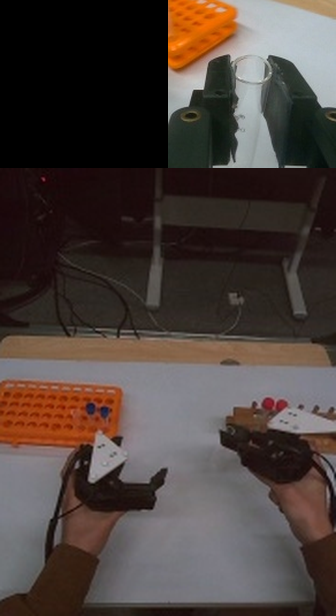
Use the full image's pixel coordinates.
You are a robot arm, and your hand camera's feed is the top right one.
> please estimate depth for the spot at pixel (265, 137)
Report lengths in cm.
Around 26.3 centimetres
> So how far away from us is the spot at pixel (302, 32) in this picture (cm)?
Around 38.2 centimetres
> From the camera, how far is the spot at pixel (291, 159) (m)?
Around 0.085 metres
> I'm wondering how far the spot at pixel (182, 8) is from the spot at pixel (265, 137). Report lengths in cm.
Around 23.0 centimetres
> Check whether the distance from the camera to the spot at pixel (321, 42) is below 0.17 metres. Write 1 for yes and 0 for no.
0
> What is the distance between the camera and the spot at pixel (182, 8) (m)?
Around 0.365 metres
